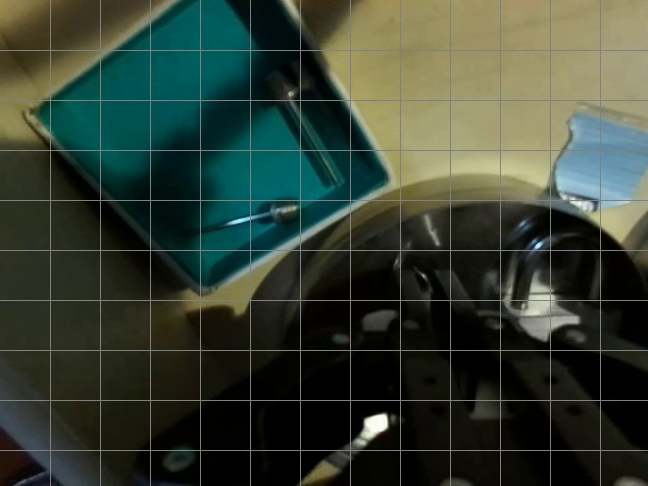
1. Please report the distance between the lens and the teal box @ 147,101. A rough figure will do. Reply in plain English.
14 centimetres from the camera.
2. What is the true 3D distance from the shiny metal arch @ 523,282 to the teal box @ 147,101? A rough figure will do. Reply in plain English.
Around 13 centimetres, point to point.
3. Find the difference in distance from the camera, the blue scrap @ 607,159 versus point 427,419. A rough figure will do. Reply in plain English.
Roughly 7 centimetres.
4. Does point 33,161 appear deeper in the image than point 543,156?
No.
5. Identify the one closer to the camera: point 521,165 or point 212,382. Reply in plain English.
Looks like point 521,165.
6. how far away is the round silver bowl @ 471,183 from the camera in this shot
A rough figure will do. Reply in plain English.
Looks like 16 centimetres.
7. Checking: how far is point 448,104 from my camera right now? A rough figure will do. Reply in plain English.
Estimated at 15 centimetres.
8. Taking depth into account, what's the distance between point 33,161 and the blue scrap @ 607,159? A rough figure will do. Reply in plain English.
About 17 centimetres, straight-line.
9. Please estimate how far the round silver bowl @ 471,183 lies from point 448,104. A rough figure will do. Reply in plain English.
Somewhere around 3 centimetres.
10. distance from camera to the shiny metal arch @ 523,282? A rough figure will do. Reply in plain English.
Estimated at 16 centimetres.
